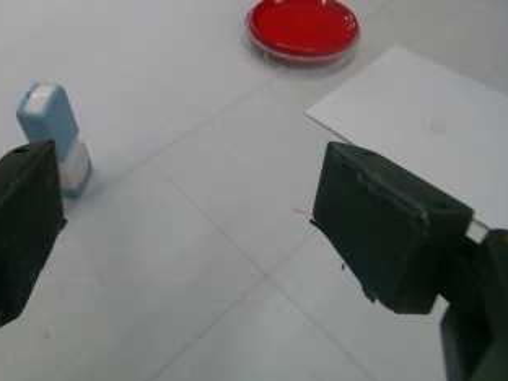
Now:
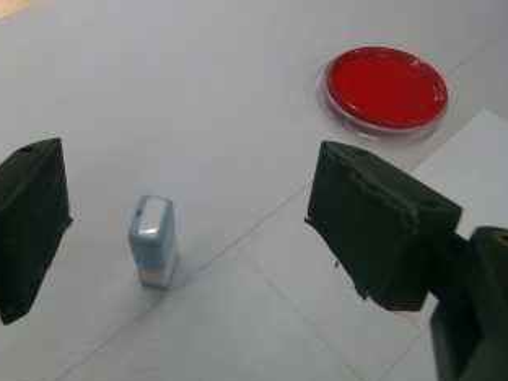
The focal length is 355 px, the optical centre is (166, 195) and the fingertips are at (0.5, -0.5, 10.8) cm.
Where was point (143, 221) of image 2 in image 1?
[32, 101]
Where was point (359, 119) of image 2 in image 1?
[280, 52]
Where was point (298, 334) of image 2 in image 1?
[203, 232]
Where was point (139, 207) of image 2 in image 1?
[29, 90]
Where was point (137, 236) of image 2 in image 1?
[25, 114]
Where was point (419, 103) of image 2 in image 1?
[334, 34]
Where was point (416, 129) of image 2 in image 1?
[332, 56]
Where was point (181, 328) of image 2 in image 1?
[89, 229]
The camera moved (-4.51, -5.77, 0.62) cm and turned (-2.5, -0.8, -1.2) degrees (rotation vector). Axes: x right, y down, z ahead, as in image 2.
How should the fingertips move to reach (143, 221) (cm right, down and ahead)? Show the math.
In image 1: (32, 101)
Lens distortion: small
Without the rotation = (32, 101) rotated by (2.5, 0.8, 1.2) degrees = (38, 82)
Disparity in y = 82 − 221 = -139 px
Pixels from centre = 82 − 195 = -113 px
Depth = (focal length × move down − pixels from centre × move ahead) / disparity = (355 × (-5.77) − (-113) × 0.62) / (-139) = (-2048.35 − (-70.06)) / (-139) = -1978.29 / (-139) = 14.2 cm
Right of the camera = (x − centre x) × depth / focal length = (143 − 166) × 14.2 / 355 = -0.9 cm
Down from the camera = (y − centre y) × depth / focal length = (221 − 195) × 14.2 / 355 = 1.0 cm
Offset = (right, down, depth) − fingertips = (-0.9, 1.0, 14.2) − (0.5, -0.5, 10.8) = (-1.4, 1.5, 3.4) cm
Between the fingers? no
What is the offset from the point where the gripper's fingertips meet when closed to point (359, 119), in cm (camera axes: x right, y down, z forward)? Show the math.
In image 1: (280, 52)
Lens distortion: small
Without the rotation = (280, 52) rotated by (2.5, 0.8, 1.2) degrees = (291, 35)
Disparity in y = 35 − 119 = -84 px
Pixels from centre = 35 − 195 = -160 px
Depth = (focal length × move down − pixels from centre × move ahead) / disparity = (355 × (-5.77) − (-160) × 0.62) / (-84) = (-2048.35 − (-99.2)) / (-84) = -1949.15 / (-84) = 23.2 cm
Right of the camera = (x − centre x) × depth / focal length = (359 − 166) × 23.2 / 355 = 12.6 cm
Down from the camera = (y − centre y) × depth / focal length = (119 − 195) × 23.2 / 355 = -5.0 cm
Offset = (right, down, depth) − fingertips = (12.6, -5.0, 23.2) − (0.5, -0.5, 10.8) = (12.1, -4.5, 12.4) cm
Between the fingers? no
